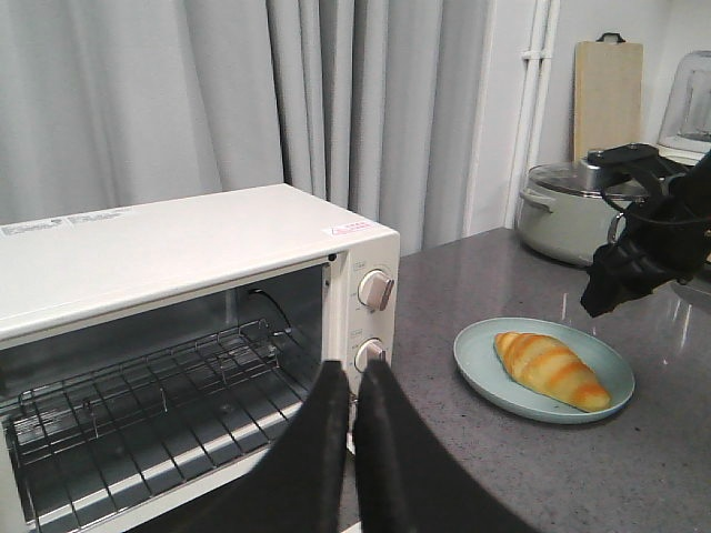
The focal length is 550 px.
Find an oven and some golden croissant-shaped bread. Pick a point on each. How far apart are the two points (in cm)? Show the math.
Oven: pixel (262, 291), depth ≈ 58.1 cm
Golden croissant-shaped bread: pixel (537, 360), depth ≈ 61.4 cm
Gap in the image plane ≈ 31.1 cm
Depth gap = 61.4 - 58.1 = 3.3 cm
Distance = sqrt(gap in the image plane^2 + depth gap^2) = sqrt(31.1^2 + 3.3^2) = 31.3 cm
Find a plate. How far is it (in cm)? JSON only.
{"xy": [480, 365], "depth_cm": 64.6}
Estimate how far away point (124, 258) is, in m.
0.425
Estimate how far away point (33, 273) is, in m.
0.391
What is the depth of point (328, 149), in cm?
82.5
